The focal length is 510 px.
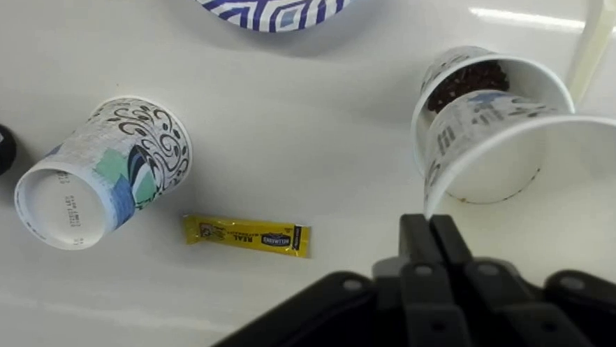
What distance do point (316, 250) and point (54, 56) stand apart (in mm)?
261

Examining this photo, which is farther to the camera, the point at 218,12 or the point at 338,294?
the point at 218,12

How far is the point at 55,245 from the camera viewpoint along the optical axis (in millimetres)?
352

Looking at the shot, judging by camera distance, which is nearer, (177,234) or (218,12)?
(218,12)

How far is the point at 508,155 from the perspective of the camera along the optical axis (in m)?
0.254

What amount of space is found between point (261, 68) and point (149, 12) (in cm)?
9.0

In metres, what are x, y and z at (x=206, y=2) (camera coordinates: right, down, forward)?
(-0.066, -0.112, 0.342)

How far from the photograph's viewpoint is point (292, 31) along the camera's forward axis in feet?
1.241

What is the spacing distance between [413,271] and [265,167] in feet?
1.016

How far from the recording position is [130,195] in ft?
1.157

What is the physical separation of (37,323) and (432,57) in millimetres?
468

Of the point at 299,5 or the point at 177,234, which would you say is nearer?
the point at 299,5

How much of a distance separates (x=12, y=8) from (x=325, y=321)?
400mm

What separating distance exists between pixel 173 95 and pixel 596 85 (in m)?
0.318

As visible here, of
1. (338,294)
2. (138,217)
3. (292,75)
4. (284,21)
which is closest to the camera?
(338,294)

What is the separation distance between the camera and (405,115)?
1.284 feet

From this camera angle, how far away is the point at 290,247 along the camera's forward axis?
447mm

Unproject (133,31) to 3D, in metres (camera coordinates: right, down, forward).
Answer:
(-0.131, -0.106, 0.395)

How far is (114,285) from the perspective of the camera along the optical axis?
0.502 meters

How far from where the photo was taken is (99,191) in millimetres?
326

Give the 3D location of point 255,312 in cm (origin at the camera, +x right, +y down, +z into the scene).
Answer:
(-5.0, 13.3, 49.2)

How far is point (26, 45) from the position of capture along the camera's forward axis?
412 mm

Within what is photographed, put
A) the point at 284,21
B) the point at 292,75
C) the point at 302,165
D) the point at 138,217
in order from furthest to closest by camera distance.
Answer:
the point at 138,217 → the point at 302,165 → the point at 292,75 → the point at 284,21
